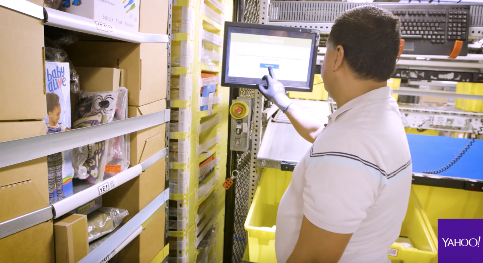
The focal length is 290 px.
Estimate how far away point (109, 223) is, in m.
1.252
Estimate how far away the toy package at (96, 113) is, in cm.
114.1
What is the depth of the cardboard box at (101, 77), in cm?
119.6
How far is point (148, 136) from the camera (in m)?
1.382
